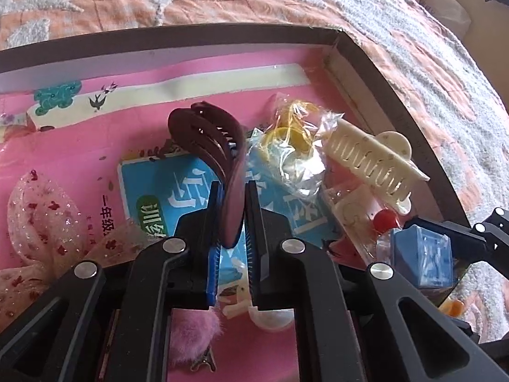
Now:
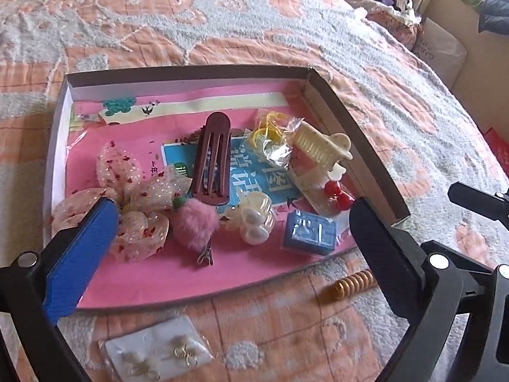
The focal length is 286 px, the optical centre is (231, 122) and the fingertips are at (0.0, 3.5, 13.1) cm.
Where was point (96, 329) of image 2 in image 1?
out of view
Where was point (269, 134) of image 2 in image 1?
[291, 138]
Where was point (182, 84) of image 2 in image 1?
[151, 57]
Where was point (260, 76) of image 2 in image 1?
[267, 40]
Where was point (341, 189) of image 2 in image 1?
[396, 216]
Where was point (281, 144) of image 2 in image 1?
[311, 154]
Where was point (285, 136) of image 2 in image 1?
[318, 142]
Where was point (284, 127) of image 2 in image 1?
[315, 126]
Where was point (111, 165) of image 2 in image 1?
[34, 216]
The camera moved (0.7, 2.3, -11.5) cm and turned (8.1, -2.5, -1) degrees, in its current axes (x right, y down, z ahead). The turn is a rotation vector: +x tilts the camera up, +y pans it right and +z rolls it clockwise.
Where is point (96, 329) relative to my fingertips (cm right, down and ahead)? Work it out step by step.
Same point in image 1: out of view, so can't triangulate
Depth by eye ≈ 14.4 cm
Right of the camera ≈ -9.4 cm
Down from the camera ≈ 14.5 cm
From the fingertips = (right, down, depth) − fingertips = (-9.4, 14.5, 14.4) − (0.0, 3.5, 13.1) = (-9.4, 11.0, 1.3) cm
Between the fingers? no
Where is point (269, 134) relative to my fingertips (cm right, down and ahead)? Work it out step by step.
Same point in image 1: (291, 138)
Lens distortion: small
Corrected for the turn = (291, 138) rotated by (-8.1, 2.5, 1) degrees = (305, 181)
Disparity in y = 181 − 134 = 47 px
Pixels from centre = 181 − 122 = 59 px
Depth = (focal length × move down − pixels from centre × move ahead) / disparity = (286 × 2.3 − 59 × (-11.5)) / 47 = (657.8 − (-678.5)) / 47 = 1336.3 / 47 = 28.4 cm
Right of the camera = (x − centre x) × depth / focal length = (269 − 231) × 28.4 / 286 = 3.8 cm
Down from the camera = (y − centre y) × depth / focal length = (134 − 122) × 28.4 / 286 = 1.2 cm
From the fingertips = (right, down, depth) − fingertips = (3.8, 1.2, 28.4) − (0.0, 3.5, 13.1) = (3.8, -2.3, 15.3) cm
Between the fingers? no
